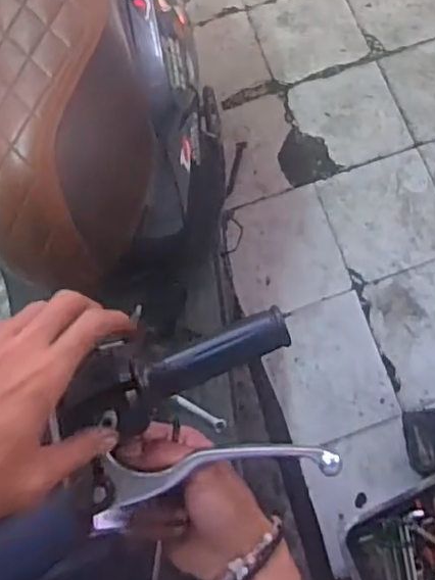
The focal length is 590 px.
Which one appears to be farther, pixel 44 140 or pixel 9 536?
pixel 44 140

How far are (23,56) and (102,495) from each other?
63.2 cm

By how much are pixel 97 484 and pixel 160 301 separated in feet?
2.238

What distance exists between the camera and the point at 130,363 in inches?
18.67

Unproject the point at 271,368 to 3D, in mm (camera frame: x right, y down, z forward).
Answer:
(135, 168, 1472)

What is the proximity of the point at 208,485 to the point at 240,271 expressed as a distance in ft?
3.534

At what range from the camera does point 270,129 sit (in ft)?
5.221

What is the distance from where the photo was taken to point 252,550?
502 mm

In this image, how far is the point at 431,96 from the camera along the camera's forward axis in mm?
1523

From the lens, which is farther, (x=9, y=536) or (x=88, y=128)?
(x=88, y=128)

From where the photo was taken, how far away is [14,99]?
830 millimetres

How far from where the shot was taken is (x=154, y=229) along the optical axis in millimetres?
1032

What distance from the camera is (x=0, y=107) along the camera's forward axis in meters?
0.830

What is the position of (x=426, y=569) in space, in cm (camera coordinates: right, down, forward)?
(45.0, 56.5, 137.3)

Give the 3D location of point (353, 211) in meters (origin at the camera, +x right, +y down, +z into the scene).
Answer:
(0.359, -0.208, 1.511)

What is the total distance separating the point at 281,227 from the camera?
155.3 centimetres

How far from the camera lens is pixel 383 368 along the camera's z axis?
1462 millimetres

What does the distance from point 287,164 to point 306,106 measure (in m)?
0.186

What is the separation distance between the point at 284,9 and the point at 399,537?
1.411 metres

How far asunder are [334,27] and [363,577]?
4.531ft
